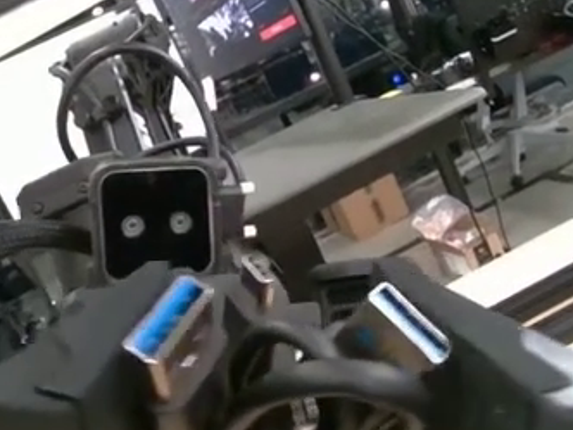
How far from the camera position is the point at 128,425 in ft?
0.257

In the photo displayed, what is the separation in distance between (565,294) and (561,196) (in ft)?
8.186

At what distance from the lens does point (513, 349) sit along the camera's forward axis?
0.236 feet

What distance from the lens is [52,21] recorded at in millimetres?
2751

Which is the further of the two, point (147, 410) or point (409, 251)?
point (409, 251)

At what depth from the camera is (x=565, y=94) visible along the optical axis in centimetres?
341.3

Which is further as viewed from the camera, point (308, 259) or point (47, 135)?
point (47, 135)

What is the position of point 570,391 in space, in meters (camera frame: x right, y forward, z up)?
(0.029, 0.063, -0.018)

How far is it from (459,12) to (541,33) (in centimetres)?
32.3

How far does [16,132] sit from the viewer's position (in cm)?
262.8

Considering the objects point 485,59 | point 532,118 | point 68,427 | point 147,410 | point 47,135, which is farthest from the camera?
point 532,118

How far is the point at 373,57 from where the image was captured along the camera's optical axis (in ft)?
10.937

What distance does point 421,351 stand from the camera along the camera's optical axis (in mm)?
81

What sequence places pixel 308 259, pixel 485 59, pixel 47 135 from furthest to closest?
pixel 47 135 → pixel 485 59 → pixel 308 259

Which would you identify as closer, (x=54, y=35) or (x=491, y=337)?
(x=491, y=337)

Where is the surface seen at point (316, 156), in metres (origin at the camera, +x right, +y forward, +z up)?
(0.051, 1.002, 0.106)

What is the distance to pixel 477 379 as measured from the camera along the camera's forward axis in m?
0.076

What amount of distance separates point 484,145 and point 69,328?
3.462 m

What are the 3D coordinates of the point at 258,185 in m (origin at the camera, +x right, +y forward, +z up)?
(-0.053, 0.988, 0.053)

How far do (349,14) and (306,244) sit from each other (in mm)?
2761

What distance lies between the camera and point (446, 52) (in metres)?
2.829

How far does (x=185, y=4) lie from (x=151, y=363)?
1.187m

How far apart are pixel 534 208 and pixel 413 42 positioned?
1.100 m
